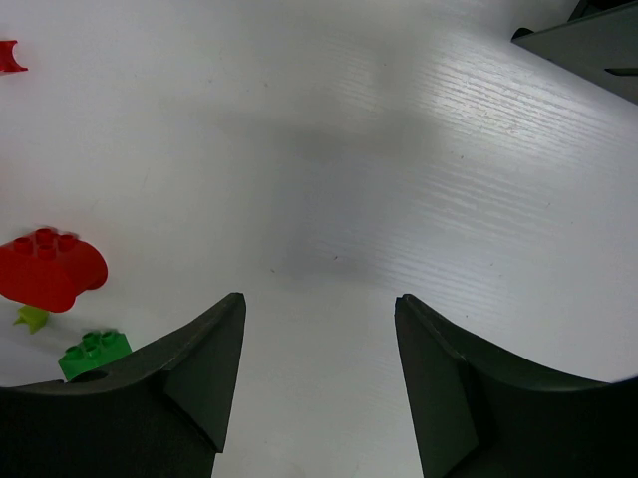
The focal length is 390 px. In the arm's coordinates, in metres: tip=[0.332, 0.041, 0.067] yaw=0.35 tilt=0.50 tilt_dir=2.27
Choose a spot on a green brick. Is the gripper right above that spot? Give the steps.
Green brick: pixel (98, 349)
Spot straight below the gripper: (348, 225)
Gap right in the picture ≈ -0.173 m
Gap up in the picture ≈ -0.094 m
Picture right, in the arm's axes = (cos(yaw), sin(yaw)) = (cos(0.35), sin(0.35)) = (0.939, 0.343)
Picture up, in the arm's axes = (-sin(yaw), cos(yaw)) = (-0.343, 0.939)
Move = gap right * picture right + gap up * picture up = -0.173 * (0.939, 0.343) + (-0.094) * (-0.343, 0.939) = (-0.130, -0.148) m
Goal = tip + move = (0.332, 0.041) + (-0.130, -0.148) = (0.202, -0.107) m
Distance to move = sqrt((-0.130)^2 + (-0.148)^2) = 0.197 m
Lined up (within 0.02 m)? 0.197 >= 0.02, so no
